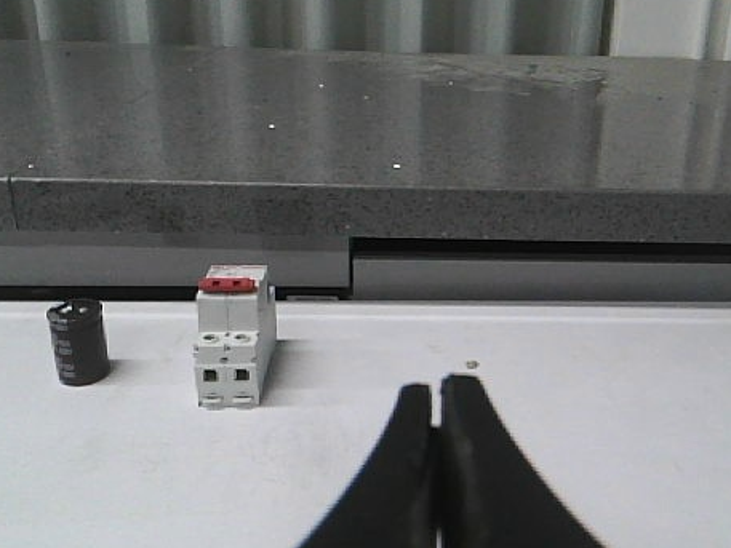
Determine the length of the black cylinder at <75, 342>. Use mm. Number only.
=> 53
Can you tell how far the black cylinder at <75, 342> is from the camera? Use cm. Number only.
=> 47.1
